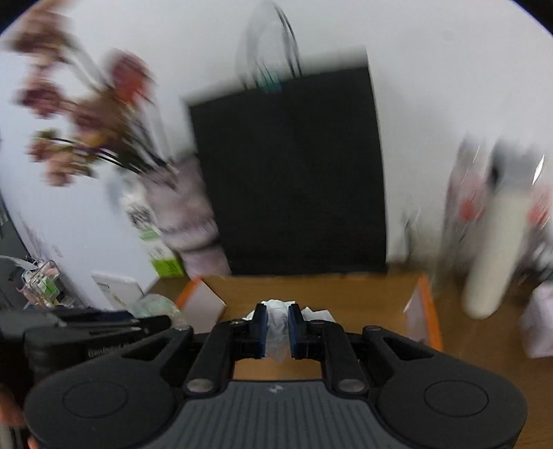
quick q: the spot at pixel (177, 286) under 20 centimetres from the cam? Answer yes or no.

No

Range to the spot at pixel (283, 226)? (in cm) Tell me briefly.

The spot at pixel (283, 226) lies at roughly 35.3 centimetres from the camera.

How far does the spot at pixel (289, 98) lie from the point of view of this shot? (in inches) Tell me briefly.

The camera is separated from the spot at pixel (289, 98) by 10.1 inches.

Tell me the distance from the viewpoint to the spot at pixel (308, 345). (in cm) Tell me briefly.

The spot at pixel (308, 345) has a depth from the camera of 8.8 centimetres.

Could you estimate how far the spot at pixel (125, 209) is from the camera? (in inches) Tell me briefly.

The spot at pixel (125, 209) is at a depth of 18.0 inches.

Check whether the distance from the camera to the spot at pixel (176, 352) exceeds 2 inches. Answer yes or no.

Yes

